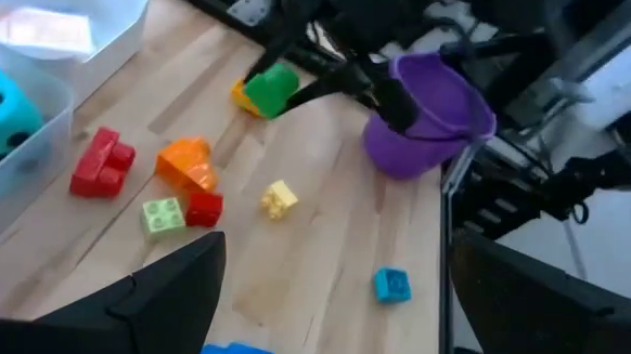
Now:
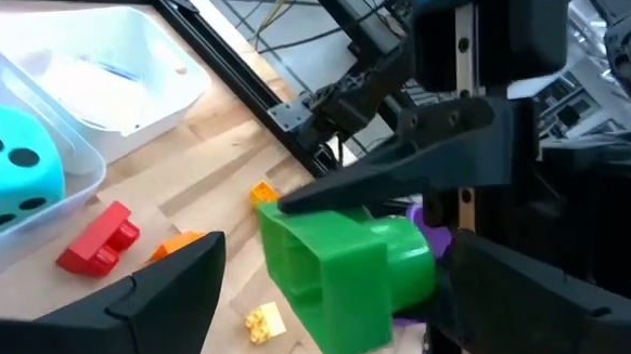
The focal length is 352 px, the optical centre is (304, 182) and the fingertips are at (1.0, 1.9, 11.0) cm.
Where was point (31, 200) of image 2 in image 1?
[15, 137]
